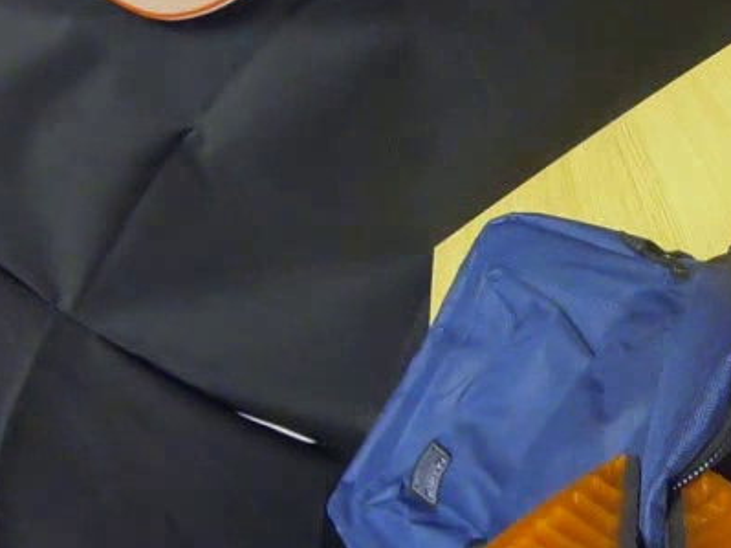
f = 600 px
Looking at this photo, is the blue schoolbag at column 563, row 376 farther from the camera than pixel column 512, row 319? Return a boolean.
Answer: False
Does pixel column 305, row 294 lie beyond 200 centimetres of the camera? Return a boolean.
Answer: False
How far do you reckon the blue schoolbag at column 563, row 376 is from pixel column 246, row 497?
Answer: 49.1 centimetres.
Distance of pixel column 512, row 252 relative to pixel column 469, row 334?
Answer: 7.7 centimetres.
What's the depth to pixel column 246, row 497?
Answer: 67.2 centimetres.
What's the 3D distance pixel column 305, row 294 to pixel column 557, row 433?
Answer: 47.7 centimetres.
